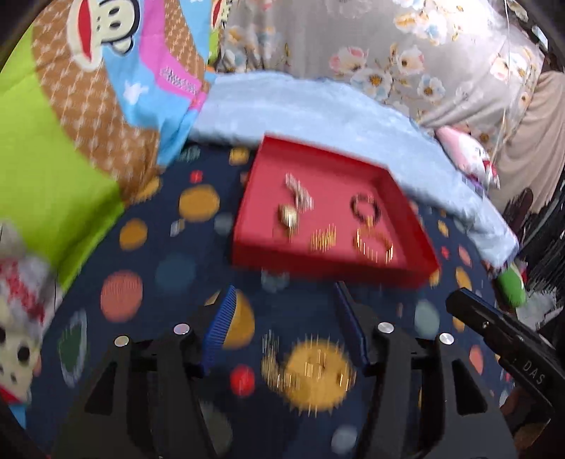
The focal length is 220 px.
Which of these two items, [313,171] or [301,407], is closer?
[301,407]

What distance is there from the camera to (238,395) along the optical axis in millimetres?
130

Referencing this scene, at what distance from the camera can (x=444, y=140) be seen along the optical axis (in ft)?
2.81

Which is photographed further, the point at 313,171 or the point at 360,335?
the point at 313,171

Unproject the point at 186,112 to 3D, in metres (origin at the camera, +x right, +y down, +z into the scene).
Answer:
(-0.185, -0.225, 0.344)

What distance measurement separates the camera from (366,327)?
0.08 metres

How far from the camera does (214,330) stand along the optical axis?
0.08 meters

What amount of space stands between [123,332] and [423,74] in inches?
53.64

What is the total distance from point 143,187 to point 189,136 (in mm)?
142

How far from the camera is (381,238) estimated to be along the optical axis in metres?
0.29

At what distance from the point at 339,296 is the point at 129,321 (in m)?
0.17

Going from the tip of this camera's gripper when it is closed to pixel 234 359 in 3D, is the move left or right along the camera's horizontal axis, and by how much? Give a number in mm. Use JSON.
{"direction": "left", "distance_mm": 39}

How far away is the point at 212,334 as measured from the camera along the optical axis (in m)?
0.07

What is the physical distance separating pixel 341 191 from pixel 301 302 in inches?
8.72

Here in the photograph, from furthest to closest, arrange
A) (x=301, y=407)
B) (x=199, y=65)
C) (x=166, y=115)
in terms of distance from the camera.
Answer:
(x=199, y=65)
(x=166, y=115)
(x=301, y=407)

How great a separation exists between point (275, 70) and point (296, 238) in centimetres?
103.5

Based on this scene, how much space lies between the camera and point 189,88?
38.2 cm

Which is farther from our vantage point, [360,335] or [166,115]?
[166,115]

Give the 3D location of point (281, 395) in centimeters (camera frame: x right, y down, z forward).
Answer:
(-0.1, 13.4, 13.7)

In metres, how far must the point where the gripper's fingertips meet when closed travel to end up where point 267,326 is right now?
0.07

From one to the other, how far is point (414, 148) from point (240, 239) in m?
0.78

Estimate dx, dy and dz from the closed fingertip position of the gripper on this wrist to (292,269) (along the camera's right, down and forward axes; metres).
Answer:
(0.010, 0.004, 0.077)

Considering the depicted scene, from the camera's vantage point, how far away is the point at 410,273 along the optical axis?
0.21 metres

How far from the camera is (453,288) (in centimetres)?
26.0

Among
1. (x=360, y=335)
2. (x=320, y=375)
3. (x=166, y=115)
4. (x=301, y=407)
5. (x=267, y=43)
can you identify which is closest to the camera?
(x=360, y=335)

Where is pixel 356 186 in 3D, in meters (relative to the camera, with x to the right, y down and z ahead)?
(0.138, -0.080, 0.383)

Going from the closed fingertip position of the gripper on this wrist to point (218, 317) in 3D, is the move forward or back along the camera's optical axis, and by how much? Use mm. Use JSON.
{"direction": "back", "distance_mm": 45}
